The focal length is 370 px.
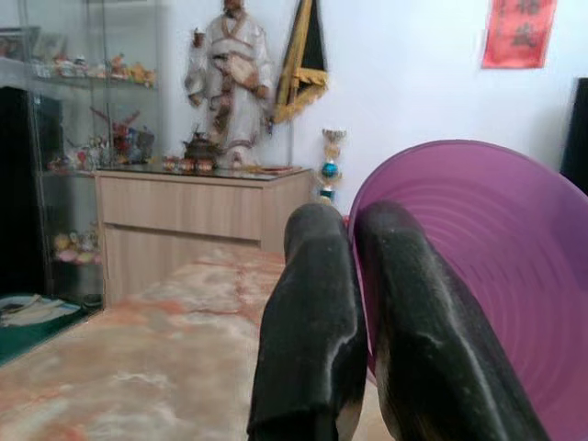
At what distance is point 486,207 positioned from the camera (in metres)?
0.12

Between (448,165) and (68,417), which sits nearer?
(448,165)

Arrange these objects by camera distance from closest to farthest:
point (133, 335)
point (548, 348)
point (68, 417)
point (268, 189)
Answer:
1. point (548, 348)
2. point (68, 417)
3. point (133, 335)
4. point (268, 189)

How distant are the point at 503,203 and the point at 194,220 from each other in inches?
42.81

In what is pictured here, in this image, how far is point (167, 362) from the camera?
0.48 m

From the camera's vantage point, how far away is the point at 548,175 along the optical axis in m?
0.11

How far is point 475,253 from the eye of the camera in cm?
13.4

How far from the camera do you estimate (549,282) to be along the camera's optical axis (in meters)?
0.12

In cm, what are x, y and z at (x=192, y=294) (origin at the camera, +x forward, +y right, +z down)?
(68.9, -18.9, 13.7)

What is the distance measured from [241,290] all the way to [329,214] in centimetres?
65.6

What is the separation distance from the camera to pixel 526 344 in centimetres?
12.0

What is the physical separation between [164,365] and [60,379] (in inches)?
4.56

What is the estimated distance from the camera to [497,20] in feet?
4.31

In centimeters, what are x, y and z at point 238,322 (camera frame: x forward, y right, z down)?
(59.2, -8.9, 16.3)

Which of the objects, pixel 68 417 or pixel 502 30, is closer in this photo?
pixel 68 417

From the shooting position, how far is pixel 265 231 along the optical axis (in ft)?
3.63

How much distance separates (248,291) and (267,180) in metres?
0.44

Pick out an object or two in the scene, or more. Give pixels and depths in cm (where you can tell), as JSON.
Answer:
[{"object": "small trophy", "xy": [331, 171]}, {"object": "sideboard", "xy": [189, 216], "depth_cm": 114.4}, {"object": "robed statue", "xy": [229, 59], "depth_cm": 131.4}]
